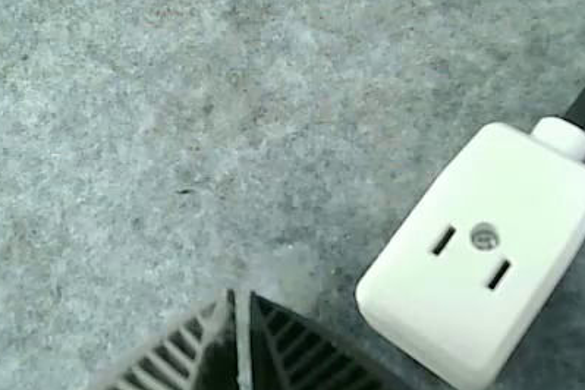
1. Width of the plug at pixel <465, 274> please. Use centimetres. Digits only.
2.9
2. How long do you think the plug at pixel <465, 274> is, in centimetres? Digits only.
5.7
